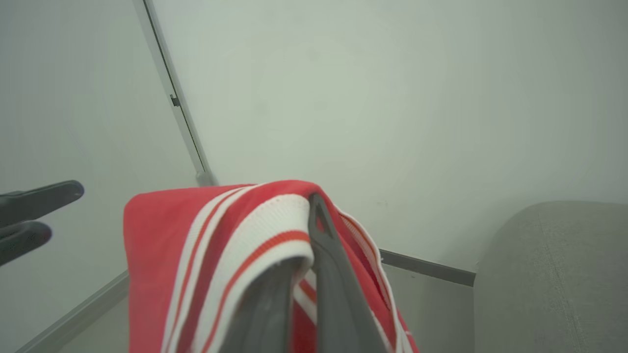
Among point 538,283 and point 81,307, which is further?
point 81,307

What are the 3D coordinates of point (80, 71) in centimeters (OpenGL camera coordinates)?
(-56.5, 29.8, -54.0)

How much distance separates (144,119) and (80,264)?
1.422 ft

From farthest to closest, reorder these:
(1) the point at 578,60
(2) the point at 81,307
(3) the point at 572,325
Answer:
1. (2) the point at 81,307
2. (1) the point at 578,60
3. (3) the point at 572,325

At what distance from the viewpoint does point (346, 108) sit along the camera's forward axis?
1.752 ft

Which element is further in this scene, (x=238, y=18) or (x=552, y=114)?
(x=238, y=18)

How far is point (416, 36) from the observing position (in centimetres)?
40.8

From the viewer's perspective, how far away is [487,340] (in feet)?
1.14

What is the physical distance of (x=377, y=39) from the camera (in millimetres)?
439

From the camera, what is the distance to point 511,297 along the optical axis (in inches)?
12.51

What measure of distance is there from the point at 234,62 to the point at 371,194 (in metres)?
0.49

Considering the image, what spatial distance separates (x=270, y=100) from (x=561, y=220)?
0.62m

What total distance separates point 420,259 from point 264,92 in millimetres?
609

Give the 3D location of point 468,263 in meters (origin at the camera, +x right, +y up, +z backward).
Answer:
(0.381, -0.170, -0.589)

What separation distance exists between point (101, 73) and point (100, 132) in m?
0.15

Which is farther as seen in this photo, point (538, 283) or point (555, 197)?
point (555, 197)

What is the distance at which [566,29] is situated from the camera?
315mm

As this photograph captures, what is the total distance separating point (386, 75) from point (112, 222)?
0.81 meters

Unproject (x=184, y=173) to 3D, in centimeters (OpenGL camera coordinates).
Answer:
(-45.7, 7.5, -82.6)

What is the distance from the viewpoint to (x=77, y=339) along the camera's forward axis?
0.59m

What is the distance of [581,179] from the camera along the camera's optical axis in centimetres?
39.4

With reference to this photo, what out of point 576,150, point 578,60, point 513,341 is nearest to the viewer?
point 513,341

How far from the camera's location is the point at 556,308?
9.69 inches
